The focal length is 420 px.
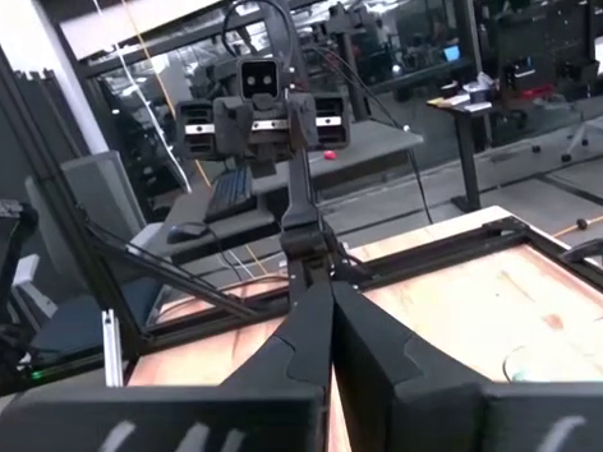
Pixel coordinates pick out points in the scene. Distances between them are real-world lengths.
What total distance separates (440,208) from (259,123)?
2.83 metres

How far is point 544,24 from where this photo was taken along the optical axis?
2.10m

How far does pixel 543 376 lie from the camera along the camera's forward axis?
470mm

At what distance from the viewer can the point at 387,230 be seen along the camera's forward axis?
2969 mm

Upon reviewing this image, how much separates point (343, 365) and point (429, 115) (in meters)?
3.82

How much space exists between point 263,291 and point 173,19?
3.39 m

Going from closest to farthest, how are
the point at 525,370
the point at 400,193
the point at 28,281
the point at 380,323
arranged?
1. the point at 380,323
2. the point at 525,370
3. the point at 28,281
4. the point at 400,193

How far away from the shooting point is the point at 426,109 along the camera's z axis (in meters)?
3.59

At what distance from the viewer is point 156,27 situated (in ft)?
11.35

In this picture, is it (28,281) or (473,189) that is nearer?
(28,281)

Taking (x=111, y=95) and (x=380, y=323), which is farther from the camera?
(x=111, y=95)

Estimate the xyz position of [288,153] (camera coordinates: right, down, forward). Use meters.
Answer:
(-0.017, -0.090, 0.519)

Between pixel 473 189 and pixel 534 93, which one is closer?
pixel 534 93

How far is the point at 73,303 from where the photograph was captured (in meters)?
1.94

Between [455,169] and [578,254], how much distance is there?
10.813 feet

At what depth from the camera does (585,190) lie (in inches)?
107.27

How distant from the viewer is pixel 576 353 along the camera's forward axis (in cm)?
48.6

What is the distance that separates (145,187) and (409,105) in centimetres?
254.7

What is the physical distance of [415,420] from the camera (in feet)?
0.17

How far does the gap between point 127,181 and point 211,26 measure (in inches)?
84.92

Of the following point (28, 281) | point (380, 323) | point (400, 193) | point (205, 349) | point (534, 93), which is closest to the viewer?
point (380, 323)

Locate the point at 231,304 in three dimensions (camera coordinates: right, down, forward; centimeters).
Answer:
(-12.5, 14.1, 74.0)

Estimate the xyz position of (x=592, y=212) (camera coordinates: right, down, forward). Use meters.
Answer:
(1.727, -0.080, 2.460)
